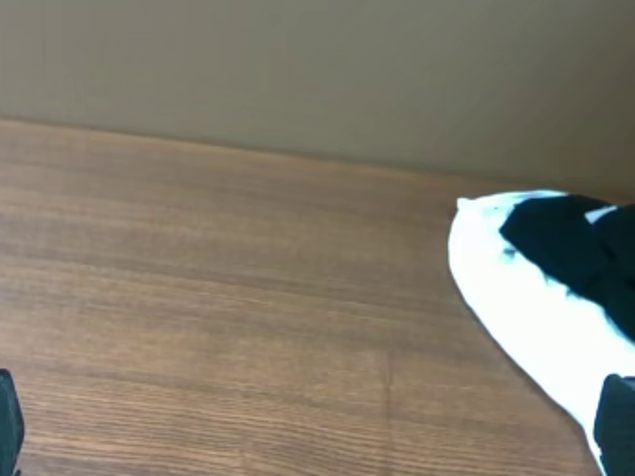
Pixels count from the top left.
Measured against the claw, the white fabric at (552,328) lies right.
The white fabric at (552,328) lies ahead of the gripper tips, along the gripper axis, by 25.8 cm.
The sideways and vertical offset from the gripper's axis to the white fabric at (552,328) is 15.5 cm to the right and 18.9 cm down.
